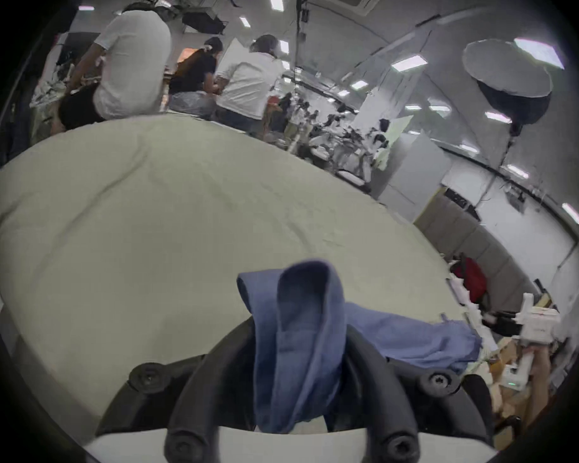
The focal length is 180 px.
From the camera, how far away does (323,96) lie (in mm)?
5764

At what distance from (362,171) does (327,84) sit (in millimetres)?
5430

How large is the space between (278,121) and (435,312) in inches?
267.06

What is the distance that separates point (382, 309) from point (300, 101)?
22.041 ft

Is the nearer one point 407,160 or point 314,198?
point 314,198

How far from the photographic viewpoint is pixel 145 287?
134 millimetres

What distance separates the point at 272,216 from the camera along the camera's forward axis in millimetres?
343

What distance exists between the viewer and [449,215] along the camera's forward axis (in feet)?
3.029

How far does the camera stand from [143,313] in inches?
4.54

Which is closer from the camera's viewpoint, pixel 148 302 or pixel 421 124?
pixel 148 302

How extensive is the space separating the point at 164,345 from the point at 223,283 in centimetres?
9.4

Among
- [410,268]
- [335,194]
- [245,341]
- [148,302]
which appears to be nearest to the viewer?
[245,341]

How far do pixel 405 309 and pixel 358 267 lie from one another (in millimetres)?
140

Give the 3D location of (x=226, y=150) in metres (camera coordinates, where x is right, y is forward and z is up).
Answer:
(-0.217, 0.554, 0.277)

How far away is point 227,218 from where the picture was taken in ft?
0.916

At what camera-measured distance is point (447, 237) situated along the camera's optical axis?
894 millimetres

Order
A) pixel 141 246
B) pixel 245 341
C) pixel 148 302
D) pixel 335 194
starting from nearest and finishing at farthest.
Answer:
pixel 245 341
pixel 148 302
pixel 141 246
pixel 335 194

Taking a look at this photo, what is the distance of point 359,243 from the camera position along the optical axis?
17.09 inches

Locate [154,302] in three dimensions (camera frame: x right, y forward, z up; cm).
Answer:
(-12.7, 13.0, -6.6)

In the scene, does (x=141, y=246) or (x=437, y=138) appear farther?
(x=437, y=138)

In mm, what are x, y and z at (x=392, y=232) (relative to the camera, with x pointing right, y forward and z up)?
(451, 703, -3)

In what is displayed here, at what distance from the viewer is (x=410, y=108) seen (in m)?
4.846

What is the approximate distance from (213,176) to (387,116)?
638.9cm
